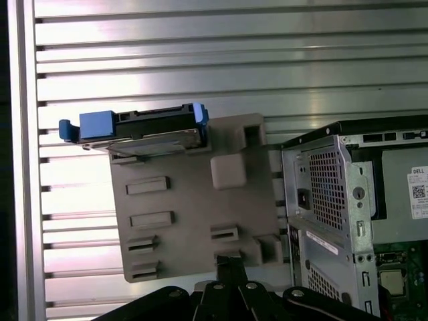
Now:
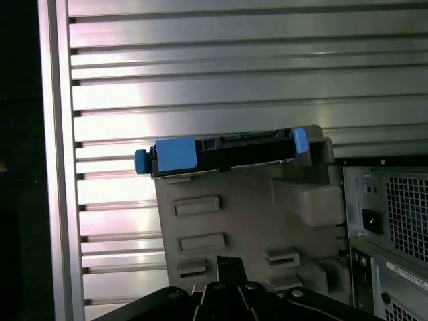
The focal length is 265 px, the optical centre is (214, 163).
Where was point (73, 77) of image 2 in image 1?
[38, 71]
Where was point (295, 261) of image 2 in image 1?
[234, 235]
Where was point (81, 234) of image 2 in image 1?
[43, 213]
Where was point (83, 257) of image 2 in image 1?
[44, 234]
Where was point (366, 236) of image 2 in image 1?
[301, 213]
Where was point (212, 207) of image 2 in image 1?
[160, 187]
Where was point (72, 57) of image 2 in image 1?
[38, 53]
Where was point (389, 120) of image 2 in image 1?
[326, 109]
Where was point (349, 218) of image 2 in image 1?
[288, 198]
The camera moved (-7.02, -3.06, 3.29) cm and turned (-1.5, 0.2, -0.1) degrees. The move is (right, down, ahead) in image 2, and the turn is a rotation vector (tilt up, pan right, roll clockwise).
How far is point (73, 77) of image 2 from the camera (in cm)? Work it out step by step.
Same point in image 1: (38, 71)
Lens distortion: small
Corrected for the turn = (38, 71) rotated by (1.5, -0.2, 0.1) degrees = (35, 63)
Parallax in x = 35 - 73 = -38 px
Pixels from centre = 35 - 214 = -179 px
Depth = (focal length × move right - pixels from centre × move ahead) / parallax = (265 × (-7.02) - (-179) × 3.29) / (-38) = (-1860.3 - (-588.91)) / (-38) = -1271.39 / (-38) = 33.5 cm
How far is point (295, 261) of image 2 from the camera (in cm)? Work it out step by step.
Same point in image 1: (234, 235)
Lens distortion: small
Corrected for the turn = (234, 235) rotated by (1.5, -0.2, 0.1) degrees = (233, 228)
Parallax in x = 233 - 295 = -62 px
Pixels from centre = 233 - 214 = 19 px
Depth = (focal length × move right - pixels from centre × move ahead) / parallax = (265 × (-7.02) - 19 × 3.29) / (-62) = (-1860.3 - 62.51) / (-62) = -1922.81 / (-62) = 31.0 cm
